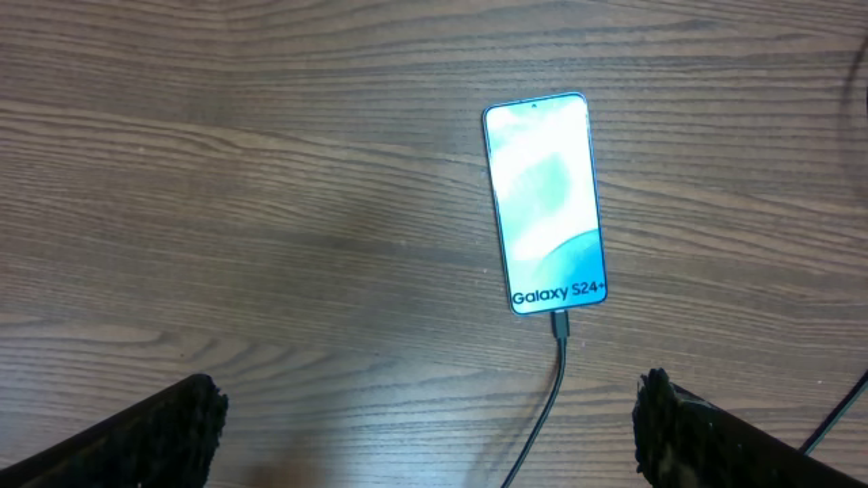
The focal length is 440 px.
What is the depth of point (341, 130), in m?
0.326
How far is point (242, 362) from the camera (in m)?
0.347
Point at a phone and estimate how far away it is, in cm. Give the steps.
Location: (537, 129)
Edges: (533, 99), (561, 309)
Size in pixels = sqrt((561 - 533)^2 + (309 - 99)^2) = 212 px
Physical size: about 15.7 cm
Depth = focal length * physical size / size in pixels = 440 * 15.7 / 212 = 32.6 cm
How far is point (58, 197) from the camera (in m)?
0.330
